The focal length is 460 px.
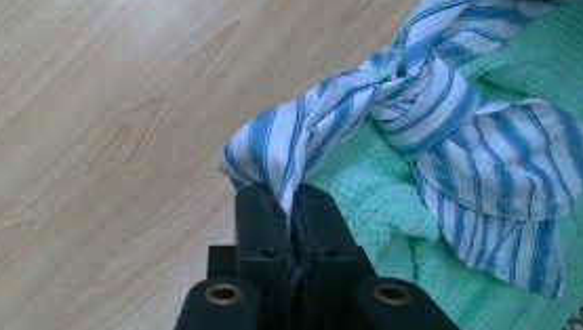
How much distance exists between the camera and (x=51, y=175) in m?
0.232

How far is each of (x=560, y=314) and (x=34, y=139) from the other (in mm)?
272

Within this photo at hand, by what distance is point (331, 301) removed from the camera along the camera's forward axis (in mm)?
75

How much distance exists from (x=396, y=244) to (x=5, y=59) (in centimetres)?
26.6

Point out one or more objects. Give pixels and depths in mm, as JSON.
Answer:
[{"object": "blue-and-white striped cloth", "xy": [459, 141], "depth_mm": 113}]

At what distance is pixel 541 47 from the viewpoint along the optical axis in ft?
0.398

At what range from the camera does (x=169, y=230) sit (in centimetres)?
22.2

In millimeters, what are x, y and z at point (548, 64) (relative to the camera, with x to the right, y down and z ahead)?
(62, -25, 123)

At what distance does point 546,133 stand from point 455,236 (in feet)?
0.108

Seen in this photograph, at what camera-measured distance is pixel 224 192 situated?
0.765ft

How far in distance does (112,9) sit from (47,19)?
0.043 metres

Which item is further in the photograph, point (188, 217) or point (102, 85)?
point (102, 85)

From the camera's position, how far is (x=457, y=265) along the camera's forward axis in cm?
13.7

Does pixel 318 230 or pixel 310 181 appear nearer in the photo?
pixel 318 230

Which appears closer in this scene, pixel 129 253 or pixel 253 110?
pixel 129 253

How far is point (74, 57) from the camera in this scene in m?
0.269

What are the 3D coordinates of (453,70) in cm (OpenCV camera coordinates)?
(3.5, -2.1, 10.7)

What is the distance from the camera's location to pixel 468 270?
0.141 meters
